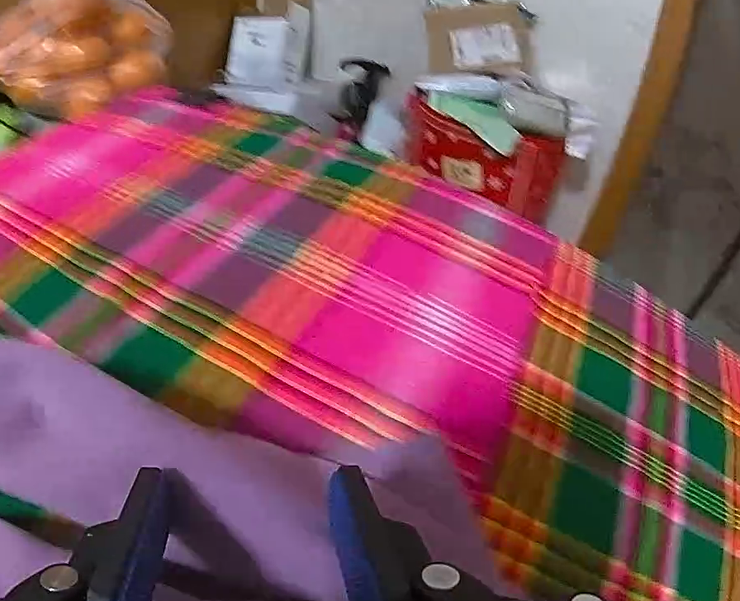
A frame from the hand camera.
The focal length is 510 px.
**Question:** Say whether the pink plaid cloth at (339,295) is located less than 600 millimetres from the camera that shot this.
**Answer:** Yes

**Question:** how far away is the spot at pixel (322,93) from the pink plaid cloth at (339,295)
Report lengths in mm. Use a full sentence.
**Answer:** The distance from the pink plaid cloth at (339,295) to the spot at pixel (322,93) is 1053 millimetres.

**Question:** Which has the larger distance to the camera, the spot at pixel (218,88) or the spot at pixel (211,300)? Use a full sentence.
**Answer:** Of the spot at pixel (218,88) and the spot at pixel (211,300), the one sitting further away is the spot at pixel (218,88).

